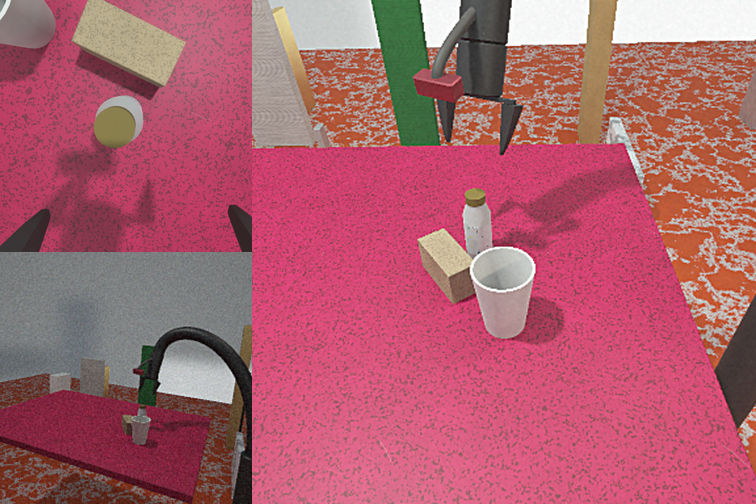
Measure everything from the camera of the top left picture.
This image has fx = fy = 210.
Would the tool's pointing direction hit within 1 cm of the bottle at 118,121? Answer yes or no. No
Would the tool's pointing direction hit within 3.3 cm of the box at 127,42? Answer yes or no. No
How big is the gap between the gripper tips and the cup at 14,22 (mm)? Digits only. 170
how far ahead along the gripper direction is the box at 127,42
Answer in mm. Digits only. 138
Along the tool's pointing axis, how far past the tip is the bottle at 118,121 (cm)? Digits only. 6.2
